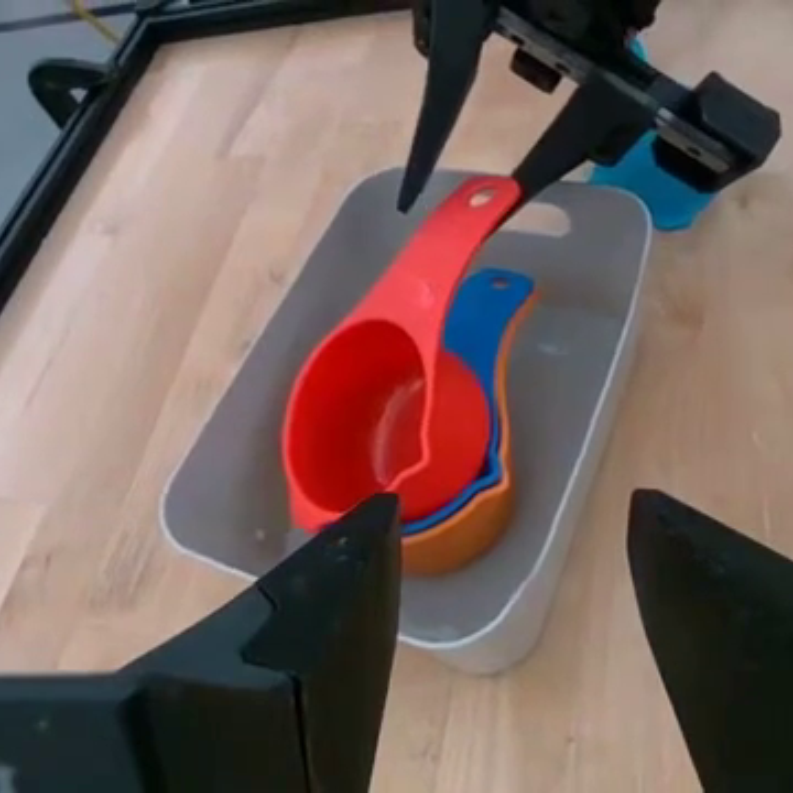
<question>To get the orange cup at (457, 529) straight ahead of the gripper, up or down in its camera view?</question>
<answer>down</answer>
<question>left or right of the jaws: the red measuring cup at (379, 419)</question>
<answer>left</answer>
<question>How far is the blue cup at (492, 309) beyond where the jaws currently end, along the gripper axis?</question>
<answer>19.9 cm</answer>
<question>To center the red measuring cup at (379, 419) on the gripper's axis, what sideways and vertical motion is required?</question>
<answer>left by 3.9 cm, down by 5.0 cm</answer>
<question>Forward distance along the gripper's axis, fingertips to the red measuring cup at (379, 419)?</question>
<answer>17.4 cm</answer>
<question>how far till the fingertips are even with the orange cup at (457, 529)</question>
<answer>13.3 cm</answer>
